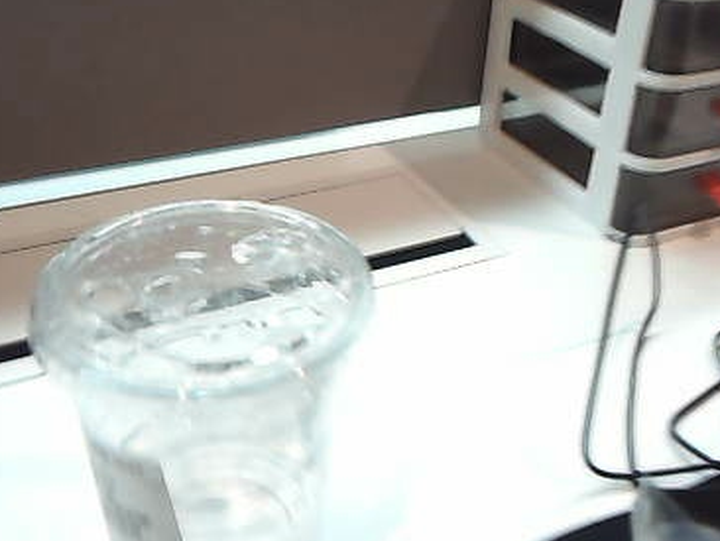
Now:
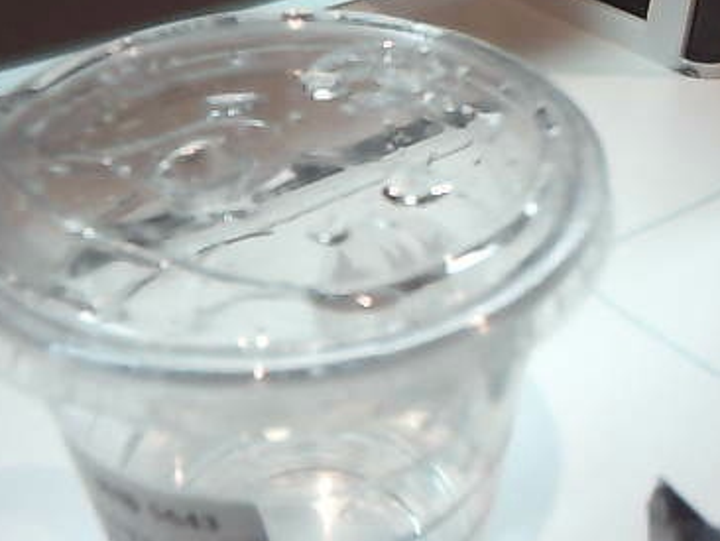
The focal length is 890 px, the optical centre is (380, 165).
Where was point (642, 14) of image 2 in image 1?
[585, 187]
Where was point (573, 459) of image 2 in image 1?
[415, 508]
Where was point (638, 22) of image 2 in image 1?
[582, 193]
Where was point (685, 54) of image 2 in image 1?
[611, 224]
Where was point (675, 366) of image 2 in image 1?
[510, 459]
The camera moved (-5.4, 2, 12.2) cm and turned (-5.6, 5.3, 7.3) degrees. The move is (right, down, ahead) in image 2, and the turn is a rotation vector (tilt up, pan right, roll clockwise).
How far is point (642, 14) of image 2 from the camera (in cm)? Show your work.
Match in image 1: (585, 187)
Lens distortion: small
Corrected for the turn = (585, 187) rotated by (5.6, -5.3, -7.3) degrees = (496, 80)
Parallax in x = 496 - 642 = -146 px
Pixels from centre = 496 - 380 = 116 px
Depth = (focal length * move right - pixels from centre * move ahead) / parallax = (890 * (-5.4) - 116 * 12.2) / (-146) = (-4806 - 1415.2) / (-146) = -6221.2 / (-146) = 42.6 cm
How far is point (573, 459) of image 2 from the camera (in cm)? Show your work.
Match in image 1: (415, 508)
Lens distortion: small
Corrected for the turn = (415, 508) rotated by (5.6, -5.3, -7.3) degrees = (369, 409)
Parallax in x = 369 - 573 = -204 px
Pixels from centre = 369 - 380 = -11 px
Depth = (focal length * move right - pixels from centre * move ahead) / parallax = (890 * (-5.4) - (-11) * 12.2) / (-204) = (-4806 - (-134.2)) / (-204) = -4671.8 / (-204) = 22.9 cm
